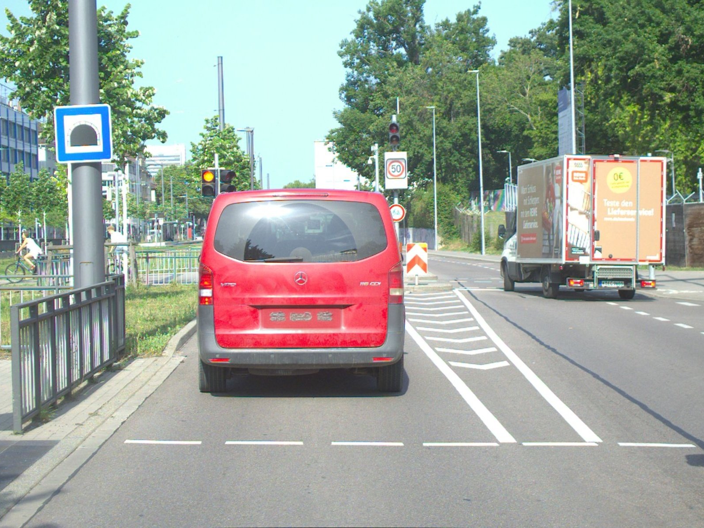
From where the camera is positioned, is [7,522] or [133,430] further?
[133,430]

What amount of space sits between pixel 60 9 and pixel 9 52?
124 cm

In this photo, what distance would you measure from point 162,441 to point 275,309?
6.90 feet

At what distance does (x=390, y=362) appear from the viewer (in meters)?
12.7

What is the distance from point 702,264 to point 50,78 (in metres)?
26.4

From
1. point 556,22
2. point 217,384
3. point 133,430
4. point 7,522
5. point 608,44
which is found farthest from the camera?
point 556,22

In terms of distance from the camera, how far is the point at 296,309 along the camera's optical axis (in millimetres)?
12684

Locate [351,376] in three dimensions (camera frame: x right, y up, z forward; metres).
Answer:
(0.00, -1.01, 13.60)

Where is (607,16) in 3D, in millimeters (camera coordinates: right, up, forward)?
(11651, 11207, 68875)

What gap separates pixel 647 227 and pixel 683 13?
114ft

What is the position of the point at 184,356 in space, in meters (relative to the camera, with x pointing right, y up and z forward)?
(-1.98, -1.09, 17.79)

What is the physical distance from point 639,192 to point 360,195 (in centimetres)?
1936

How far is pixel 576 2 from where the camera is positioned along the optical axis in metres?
68.6

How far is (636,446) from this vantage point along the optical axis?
35.4ft

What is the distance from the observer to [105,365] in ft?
48.8

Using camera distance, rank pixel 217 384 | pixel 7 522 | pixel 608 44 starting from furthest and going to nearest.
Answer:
pixel 608 44
pixel 217 384
pixel 7 522

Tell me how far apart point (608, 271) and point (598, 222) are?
1.03 metres

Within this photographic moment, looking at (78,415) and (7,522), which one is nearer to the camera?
(7,522)

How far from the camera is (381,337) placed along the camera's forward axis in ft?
41.8

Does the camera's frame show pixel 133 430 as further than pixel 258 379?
No

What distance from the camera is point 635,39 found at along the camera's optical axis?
209 ft

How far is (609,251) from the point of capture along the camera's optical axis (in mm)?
30886

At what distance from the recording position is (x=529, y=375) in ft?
50.9
